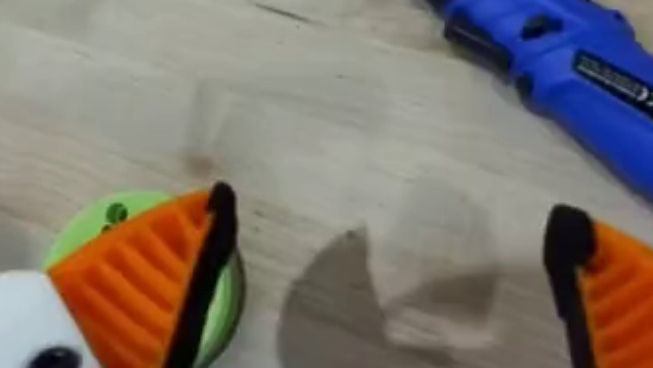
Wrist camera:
[request] Which is nearest the camera out of pixel [520, 292] and pixel [191, 22]?
[reply] pixel [520, 292]
[request] Does pixel [402, 38] or pixel [591, 121] sit farther from the camera?
[reply] pixel [402, 38]
[request] From where this photo was taken, how far away is pixel [246, 146], in meters? No need to be exact. Just the number.
[reply] 0.35
[request] Work out how far pixel [524, 353] is from the camera's viewpoint. [meters] No need to be exact. Just the number.
[reply] 0.31
